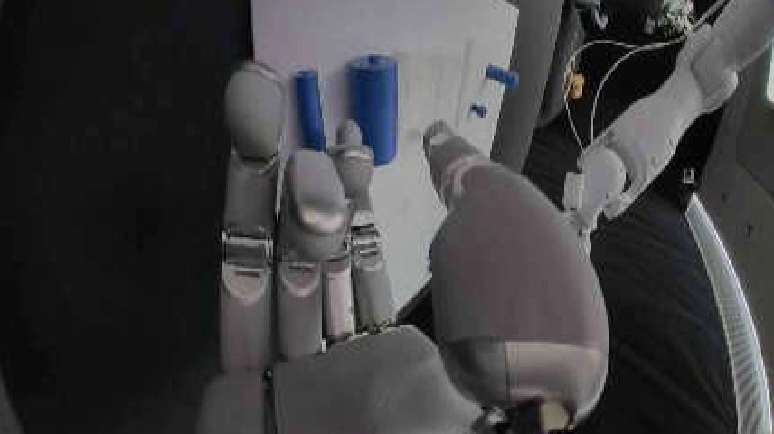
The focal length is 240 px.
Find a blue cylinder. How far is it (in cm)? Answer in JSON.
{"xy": [371, 80], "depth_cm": 14.7}
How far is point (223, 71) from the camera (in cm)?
10.8
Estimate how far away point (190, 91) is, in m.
0.098
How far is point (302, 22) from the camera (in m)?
0.127
